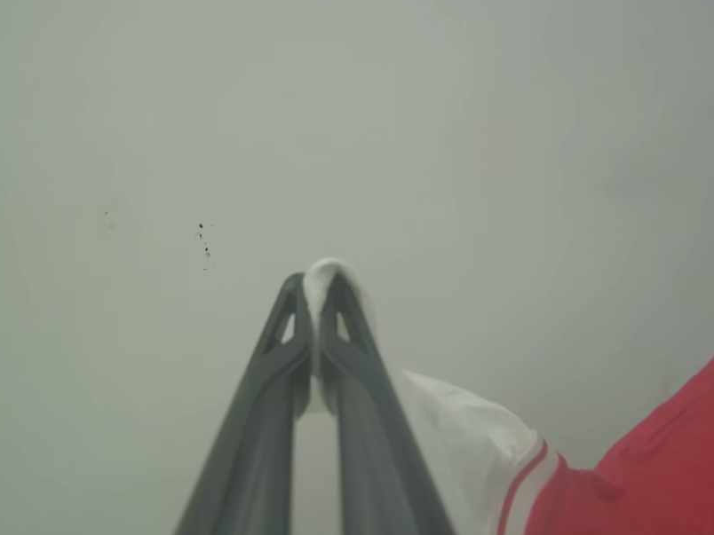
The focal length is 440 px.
The range from the camera to the plain pale wall at column 28, row 128 is 0.457 metres.
The depth of the spot at column 617, row 234 is 0.745 metres.
The distance between the lens and the spot at column 474, row 333 is 0.668 metres.
